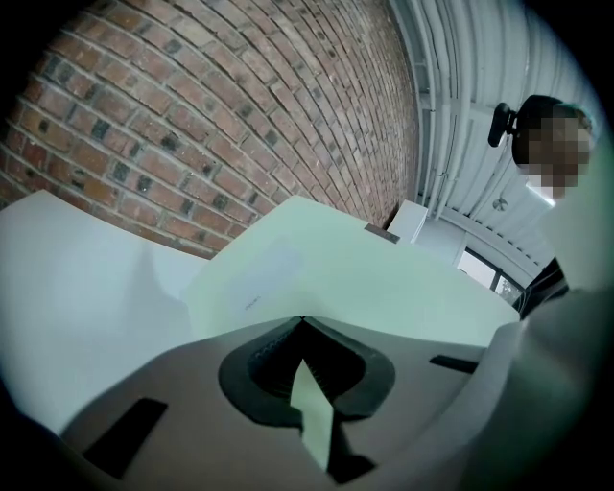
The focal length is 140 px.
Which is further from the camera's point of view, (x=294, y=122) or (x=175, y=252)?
(x=294, y=122)

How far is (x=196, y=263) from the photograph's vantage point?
1.119ft

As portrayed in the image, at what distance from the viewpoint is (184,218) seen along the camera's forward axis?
314 millimetres

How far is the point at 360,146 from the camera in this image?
1.997 ft

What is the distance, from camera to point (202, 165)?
11.30 inches

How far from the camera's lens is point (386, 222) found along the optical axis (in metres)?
1.415

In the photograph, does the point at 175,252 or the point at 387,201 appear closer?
the point at 175,252

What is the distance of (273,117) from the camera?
32.9 cm

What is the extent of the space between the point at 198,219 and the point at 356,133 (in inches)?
28.54

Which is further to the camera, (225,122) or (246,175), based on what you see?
(246,175)

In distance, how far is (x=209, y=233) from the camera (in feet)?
1.249

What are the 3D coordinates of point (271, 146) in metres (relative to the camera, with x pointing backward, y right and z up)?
(-0.374, -0.095, 0.290)

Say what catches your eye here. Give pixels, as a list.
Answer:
- cover (336, 279)

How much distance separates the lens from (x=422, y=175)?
5.073 ft

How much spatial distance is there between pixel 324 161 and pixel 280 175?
0.208 m

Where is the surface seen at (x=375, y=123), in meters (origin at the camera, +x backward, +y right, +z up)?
(-0.590, 0.382, 0.648)

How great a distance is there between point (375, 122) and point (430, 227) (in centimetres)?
243.3

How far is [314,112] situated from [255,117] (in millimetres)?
214
